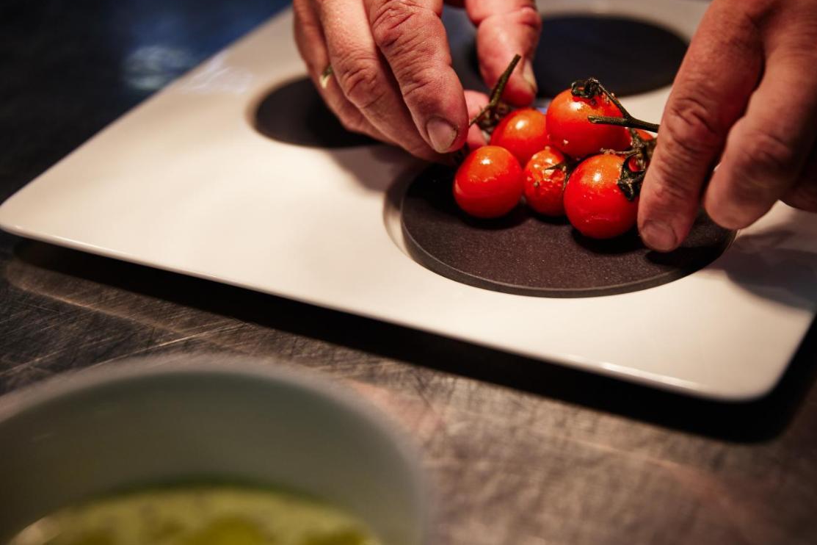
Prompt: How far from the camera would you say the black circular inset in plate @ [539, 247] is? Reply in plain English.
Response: Its depth is about 402 millimeters.

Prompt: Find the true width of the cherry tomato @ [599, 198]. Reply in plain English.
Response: Something like 25 millimeters.

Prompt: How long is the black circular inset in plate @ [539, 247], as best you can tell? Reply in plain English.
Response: Roughly 96 millimeters.

